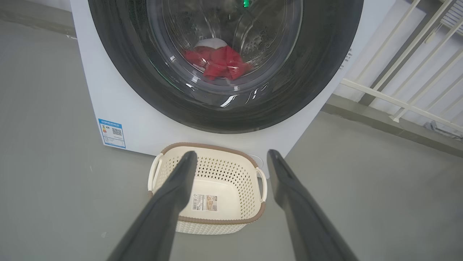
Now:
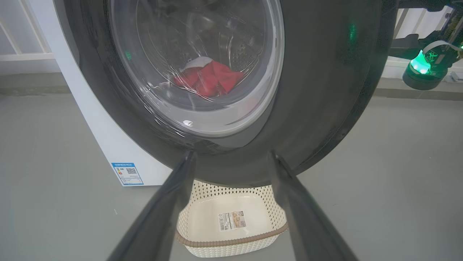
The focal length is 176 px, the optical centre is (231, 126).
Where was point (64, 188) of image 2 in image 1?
[41, 132]
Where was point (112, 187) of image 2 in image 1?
[92, 144]
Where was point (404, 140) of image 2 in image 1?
[375, 169]
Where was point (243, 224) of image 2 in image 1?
[215, 209]
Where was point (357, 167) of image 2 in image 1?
[329, 182]
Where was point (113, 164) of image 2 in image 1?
[99, 120]
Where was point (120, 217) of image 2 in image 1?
[95, 174]
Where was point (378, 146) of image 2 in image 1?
[351, 169]
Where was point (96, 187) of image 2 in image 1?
[75, 140]
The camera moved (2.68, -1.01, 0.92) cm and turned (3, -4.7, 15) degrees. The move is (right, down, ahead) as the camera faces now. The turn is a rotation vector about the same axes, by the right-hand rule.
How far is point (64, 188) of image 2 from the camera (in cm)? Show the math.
Same point in image 1: (41, 132)
Lens distortion: too large to triangulate
Depth ~ 59.4 cm
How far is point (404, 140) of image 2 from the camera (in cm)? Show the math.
Same point in image 1: (375, 169)
Lens distortion: too large to triangulate
Depth ~ 81.7 cm
